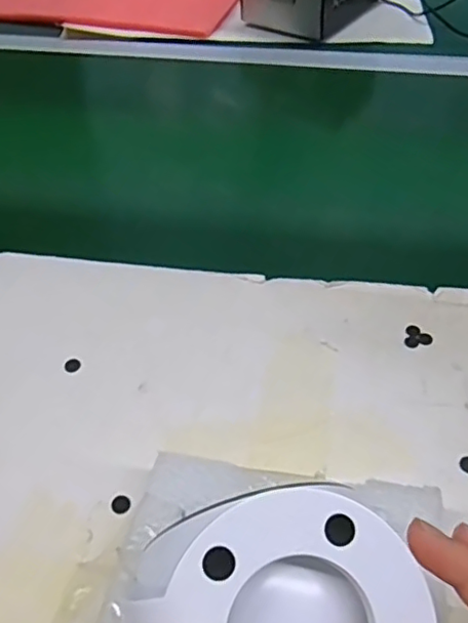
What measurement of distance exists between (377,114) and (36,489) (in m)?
1.095

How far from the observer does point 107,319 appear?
0.422 meters

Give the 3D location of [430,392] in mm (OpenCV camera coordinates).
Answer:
(126, 52, 378)

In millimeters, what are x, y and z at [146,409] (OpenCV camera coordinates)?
(-55, 62, 379)

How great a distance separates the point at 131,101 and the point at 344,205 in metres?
0.513

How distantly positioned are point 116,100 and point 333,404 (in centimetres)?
98.9

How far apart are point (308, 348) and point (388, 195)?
1.024 m

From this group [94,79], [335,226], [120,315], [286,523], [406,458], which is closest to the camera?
[286,523]

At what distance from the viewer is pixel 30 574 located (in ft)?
1.025

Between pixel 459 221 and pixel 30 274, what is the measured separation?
1158mm

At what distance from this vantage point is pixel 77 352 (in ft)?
1.343

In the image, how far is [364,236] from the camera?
4.548ft

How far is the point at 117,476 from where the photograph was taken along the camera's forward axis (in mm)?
348

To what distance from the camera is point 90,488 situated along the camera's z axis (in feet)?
1.127

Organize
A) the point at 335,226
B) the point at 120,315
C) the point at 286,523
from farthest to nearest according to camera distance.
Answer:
the point at 335,226 > the point at 120,315 > the point at 286,523

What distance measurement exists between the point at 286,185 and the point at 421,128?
0.310 meters

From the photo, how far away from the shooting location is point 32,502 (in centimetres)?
33.9

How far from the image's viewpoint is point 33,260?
0.460 m

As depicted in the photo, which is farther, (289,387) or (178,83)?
(178,83)

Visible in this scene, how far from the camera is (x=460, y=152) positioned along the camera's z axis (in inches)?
50.58

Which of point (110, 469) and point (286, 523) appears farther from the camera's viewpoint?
point (110, 469)

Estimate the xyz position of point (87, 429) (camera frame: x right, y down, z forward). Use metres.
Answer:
(-0.090, 0.073, 0.370)

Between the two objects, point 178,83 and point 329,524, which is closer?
point 329,524
